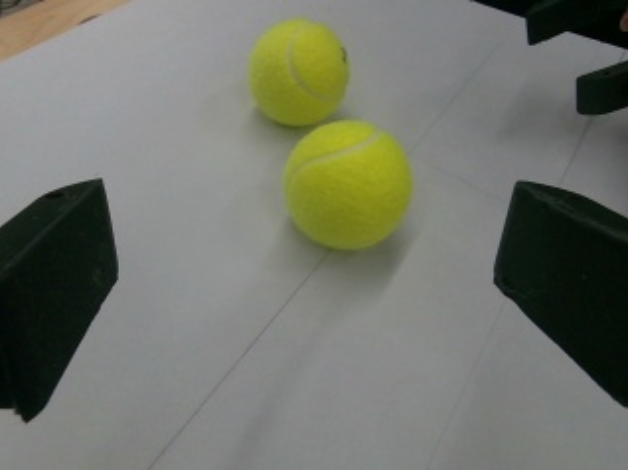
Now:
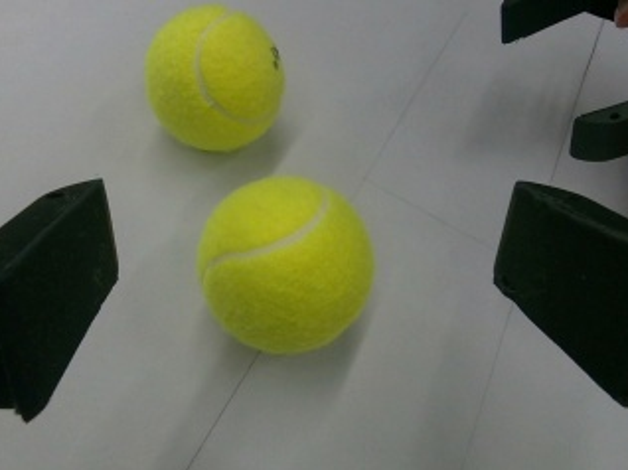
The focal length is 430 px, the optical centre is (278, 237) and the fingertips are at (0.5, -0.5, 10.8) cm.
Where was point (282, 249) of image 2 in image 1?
[348, 154]
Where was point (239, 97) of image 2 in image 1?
[317, 78]
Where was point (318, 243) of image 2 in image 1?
[372, 152]
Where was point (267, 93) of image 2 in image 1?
[337, 78]
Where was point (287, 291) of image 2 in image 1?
[350, 181]
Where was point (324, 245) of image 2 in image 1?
[376, 154]
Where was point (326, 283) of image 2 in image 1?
[377, 179]
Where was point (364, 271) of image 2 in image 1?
[404, 180]
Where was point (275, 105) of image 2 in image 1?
[342, 89]
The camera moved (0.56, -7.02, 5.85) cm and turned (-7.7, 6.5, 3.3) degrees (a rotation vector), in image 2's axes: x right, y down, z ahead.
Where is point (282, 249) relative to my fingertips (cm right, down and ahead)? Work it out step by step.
Same point in image 1: (348, 154)
Lens distortion: small
With the camera's turn undone = (348, 154) rotated by (7.7, -6.5, -3.3) degrees = (294, 91)
Parallax in y = 91 - 249 = -158 px
Pixels from centre = 91 - 237 = -146 px
Depth = (focal length × move down - pixels from centre × move ahead) / parallax = (430 × (-7.02) - (-146) × 5.85) / (-158) = (-3018.6 - (-854.1)) / (-158) = -2164.5 / (-158) = 13.7 cm
Right of the camera = (x - centre x) × depth / focal length = (282 - 278) × 13.7 / 430 = 0.1 cm
Down from the camera = (y - centre y) × depth / focal length = (249 - 237) × 13.7 / 430 = 0.4 cm
Offset = (right, down, depth) - fingertips = (0.1, 0.4, 13.7) - (0.5, -0.5, 10.8) = (-0.4, 0.9, 2.9) cm
Between the fingers? no
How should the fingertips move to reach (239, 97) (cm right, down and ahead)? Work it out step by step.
Same point in image 1: (317, 78)
Lens distortion: small
With the camera's turn undone = (317, 78) rotated by (7.7, -6.5, -3.3) degrees = (257, 8)
Parallax in y = 8 - 97 = -89 px
Pixels from centre = 8 - 237 = -229 px
Depth = (focal length × move down - pixels from centre × move ahead) / parallax = (430 × (-7.02) - (-229) × 5.85) / (-89) = (-3018.6 - (-1339.65)) / (-89) = -1678.95 / (-89) = 18.9 cm
Right of the camera = (x - centre x) × depth / focal length = (239 - 278) × 18.9 / 430 = -1.7 cm
Down from the camera = (y - centre y) × depth / focal length = (97 - 237) × 18.9 / 430 = -6.2 cm
Offset = (right, down, depth) - fingertips = (-1.7, -6.2, 18.9) - (0.5, -0.5, 10.8) = (-2.2, -5.7, 8.1) cm
Between the fingers? no
